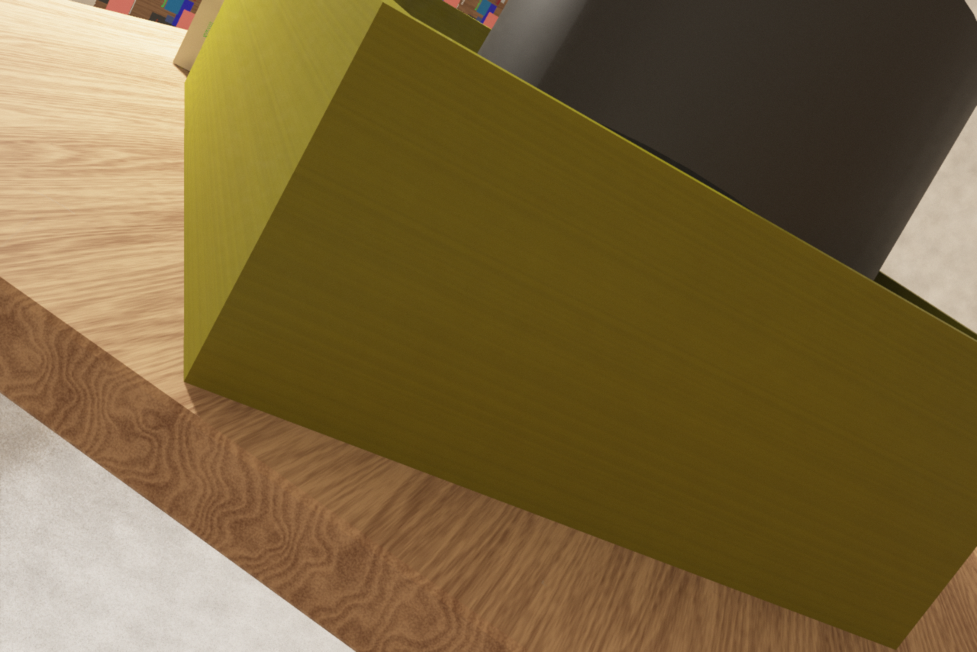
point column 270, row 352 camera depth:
31.4 cm
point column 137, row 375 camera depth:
30.0 cm
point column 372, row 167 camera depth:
29.8 cm
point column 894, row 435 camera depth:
38.6 cm
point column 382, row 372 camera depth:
32.5 cm
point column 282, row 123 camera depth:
33.6 cm
